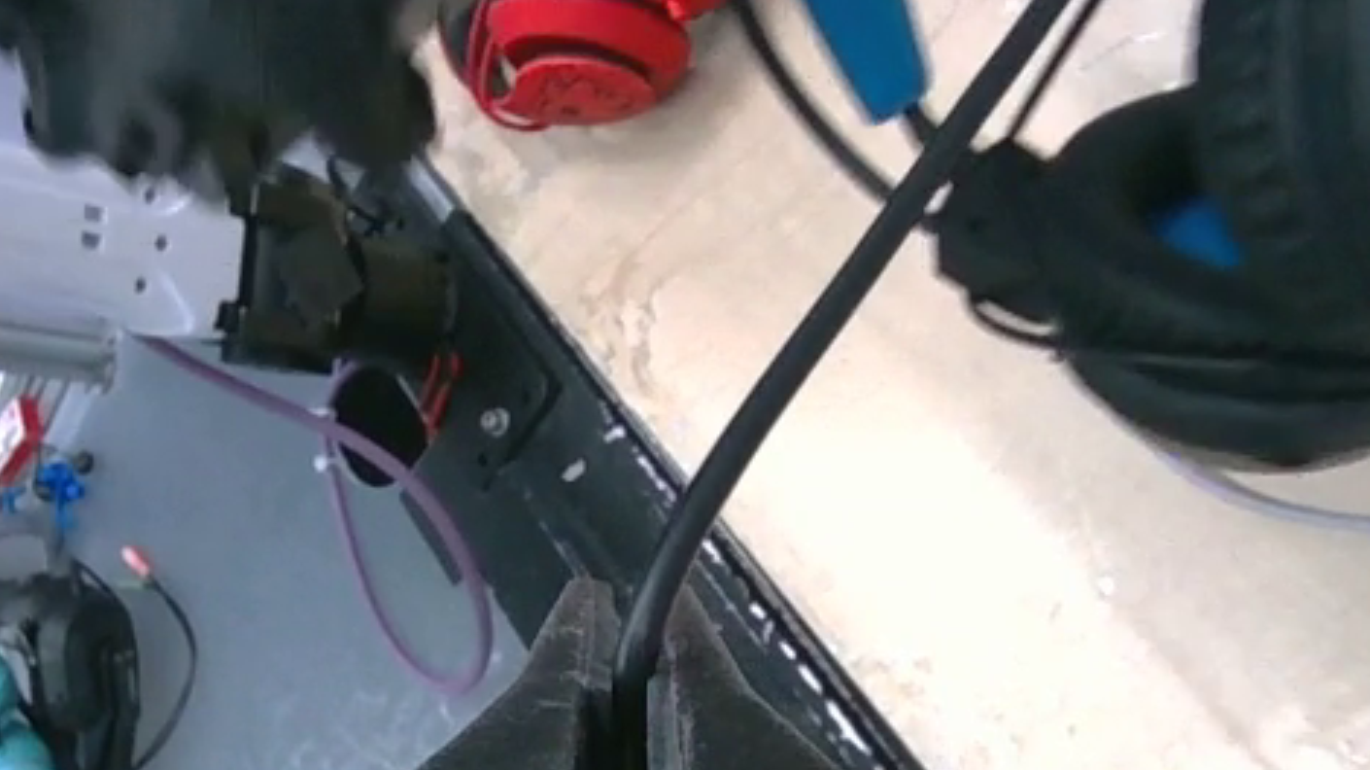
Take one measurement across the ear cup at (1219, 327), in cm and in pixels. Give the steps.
True size: about 9.6 cm
Edge pixels: (1059, 156), (1344, 460)
Apparent size = sqrt((1344 - 1059)^2 + (460 - 156)^2) = 417 px
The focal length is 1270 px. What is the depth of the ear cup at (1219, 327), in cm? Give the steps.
Distance from the camera = focal length * true size / apparent size = 1270 * 9.6 / 417 = 29.2 cm
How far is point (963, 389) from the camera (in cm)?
46.3
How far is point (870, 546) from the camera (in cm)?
48.6
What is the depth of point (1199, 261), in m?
0.272
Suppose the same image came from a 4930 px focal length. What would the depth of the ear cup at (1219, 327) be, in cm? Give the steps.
Distance from the camera = focal length * true size / apparent size = 4930 * 9.6 / 417 = 113.5 cm
